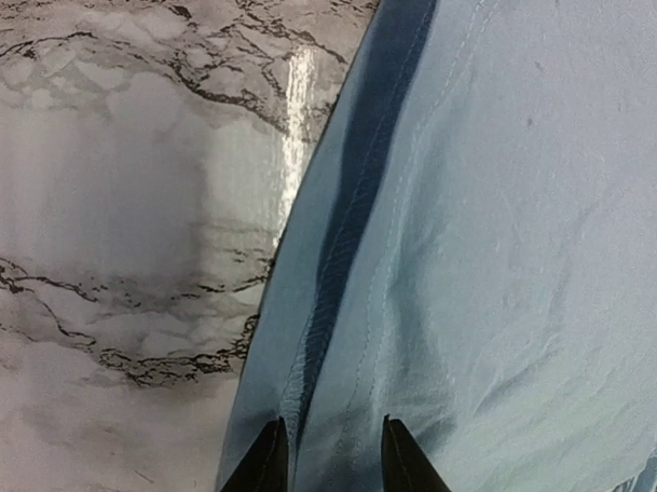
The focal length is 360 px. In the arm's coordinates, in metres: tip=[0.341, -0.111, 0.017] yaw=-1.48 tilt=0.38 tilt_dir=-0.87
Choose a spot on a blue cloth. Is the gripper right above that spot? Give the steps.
Blue cloth: at (469, 288)
Spot straight below the gripper: (322, 413)
Error right in the picture ≈ 0.049 m
Error up in the picture ≈ 0.035 m
Picture right, in the arm's axes = (cos(yaw), sin(yaw)) = (cos(-1.48), sin(-1.48)) = (0.091, -0.996)
Picture up, in the arm's axes = (-sin(yaw), cos(yaw)) = (0.996, 0.091)
Move = error right × picture right + error up × picture up = 0.049 × (0.091, -0.996) + 0.035 × (0.996, 0.091) = (0.039, -0.046) m
Target = tip + move = (0.341, -0.111) + (0.039, -0.046) = (0.380, -0.157) m
Distance to move = √(0.039² + (-0.046)²) = 0.060 m
Lined up (within 0.02 m)? 0.060 ≥ 0.02, so no
